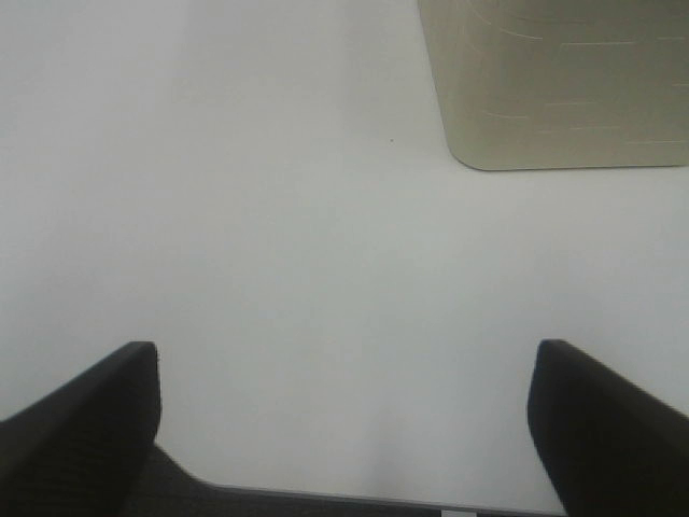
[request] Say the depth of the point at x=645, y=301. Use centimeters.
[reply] 36.5 centimetres
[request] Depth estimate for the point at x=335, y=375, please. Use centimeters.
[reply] 33.5 centimetres
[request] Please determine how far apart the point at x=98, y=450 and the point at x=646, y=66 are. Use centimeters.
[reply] 36.3 centimetres
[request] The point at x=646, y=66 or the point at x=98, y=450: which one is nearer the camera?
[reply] the point at x=98, y=450
